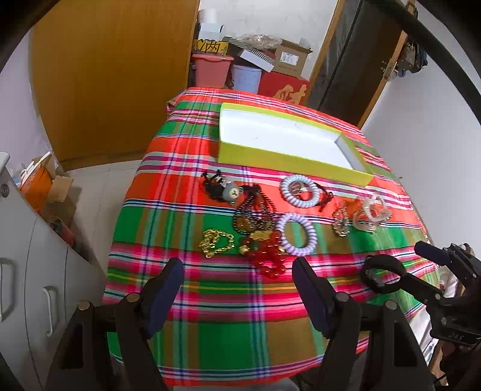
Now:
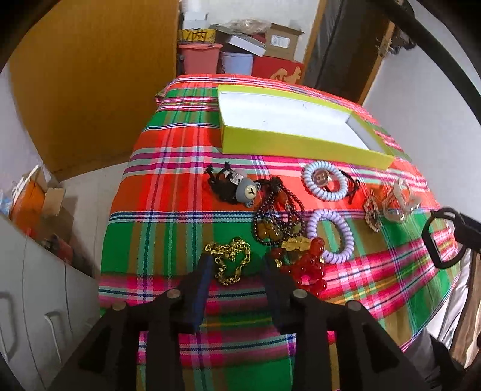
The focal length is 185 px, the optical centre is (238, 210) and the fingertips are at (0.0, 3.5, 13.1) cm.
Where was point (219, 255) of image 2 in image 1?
[206, 237]
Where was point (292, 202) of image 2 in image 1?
[266, 205]
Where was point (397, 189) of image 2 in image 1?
[366, 202]
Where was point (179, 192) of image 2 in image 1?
[180, 189]
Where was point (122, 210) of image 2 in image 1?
[135, 197]
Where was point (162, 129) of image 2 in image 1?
[172, 137]
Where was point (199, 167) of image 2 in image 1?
[198, 172]
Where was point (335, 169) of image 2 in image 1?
[311, 182]
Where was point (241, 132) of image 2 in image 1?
[233, 147]
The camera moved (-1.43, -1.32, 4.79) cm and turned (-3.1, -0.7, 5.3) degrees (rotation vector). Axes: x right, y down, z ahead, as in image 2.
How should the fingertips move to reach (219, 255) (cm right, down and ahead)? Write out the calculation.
Match in image 1: (206, 237)
Lens distortion: small
Corrected for the turn = (206, 237) rotated by (3.1, 0.7, -5.3) degrees = (211, 230)
Parallax in y = 230 - 255 = -25 px
Pixels from centre = 230 - 210 = 20 px
Depth = (focal length · move down - pixels from centre · move ahead) / parallax = (185 · (-1.32) - 20 · 4.79) / (-25) = (-244.2 - 95.8) / (-25) = -340 / (-25) = 13.6 cm
Right of the camera = (x - centre x) · depth / focal length = (219 - 238) · 13.6 / 185 = -1.4 cm
Down from the camera = (y - centre y) · depth / focal length = (255 - 210) · 13.6 / 185 = 3.3 cm
From the fingertips = (right, down, depth) - fingertips = (-1.4, 3.3, 13.6) - (0.0, 3.5, 13.1) = (-1.4, -0.2, 0.5) cm
Between the fingers? maybe
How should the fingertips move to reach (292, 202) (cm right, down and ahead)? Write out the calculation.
Match in image 1: (266, 205)
Lens distortion: small
Corrected for the turn = (266, 205) rotated by (3.1, 0.7, -5.3) degrees = (267, 192)
Parallax in x = 267 - 292 = -25 px
Pixels from centre = 267 - 238 = 29 px
Depth = (focal length · move right - pixels from centre · move ahead) / parallax = (185 · (-1.43) - 29 · 4.79) / (-25) = (-264.55 - 138.91) / (-25) = -403.46 / (-25) = 16.1 cm
Right of the camera = (x - centre x) · depth / focal length = (292 - 238) · 16.1 / 185 = 4.7 cm
Down from the camera = (y - centre y) · depth / focal length = (202 - 210) · 16.1 / 185 = -0.7 cm
From the fingertips = (right, down, depth) - fingertips = (4.7, -0.7, 16.1) - (0.0, 3.5, 13.1) = (4.7, -4.2, 3.0) cm
Between the fingers? no
